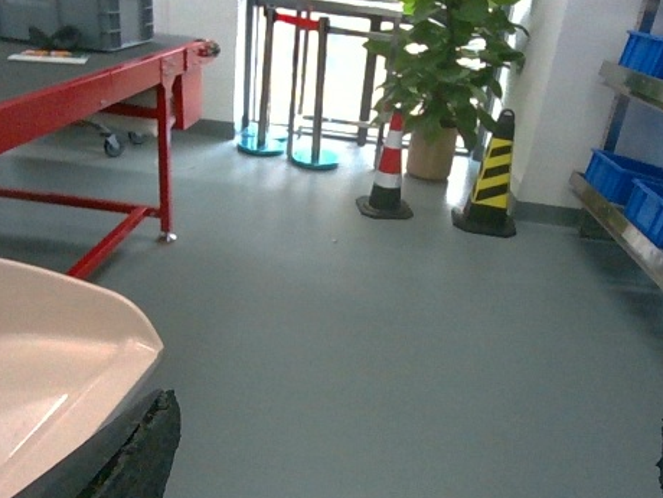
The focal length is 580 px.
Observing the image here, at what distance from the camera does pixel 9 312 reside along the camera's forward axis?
1.073 ft

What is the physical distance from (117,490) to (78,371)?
0.852 ft

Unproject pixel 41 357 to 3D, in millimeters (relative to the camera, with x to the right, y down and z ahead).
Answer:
(-156, 59, 320)

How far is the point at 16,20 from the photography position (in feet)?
6.941

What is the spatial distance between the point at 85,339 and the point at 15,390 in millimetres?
42

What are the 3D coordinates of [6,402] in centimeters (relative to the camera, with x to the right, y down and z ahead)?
(-16.1, 7.6, 29.5)

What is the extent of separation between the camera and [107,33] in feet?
6.880

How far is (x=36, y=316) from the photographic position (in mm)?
329

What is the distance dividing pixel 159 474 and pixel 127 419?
0.011 meters

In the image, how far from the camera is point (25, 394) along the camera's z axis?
300 mm

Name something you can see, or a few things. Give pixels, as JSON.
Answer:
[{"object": "potted plant", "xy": [448, 41]}]

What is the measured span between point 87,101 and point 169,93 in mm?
679

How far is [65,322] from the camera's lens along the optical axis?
1.080 ft

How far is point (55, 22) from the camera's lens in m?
2.096

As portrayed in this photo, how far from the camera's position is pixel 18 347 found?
0.322m
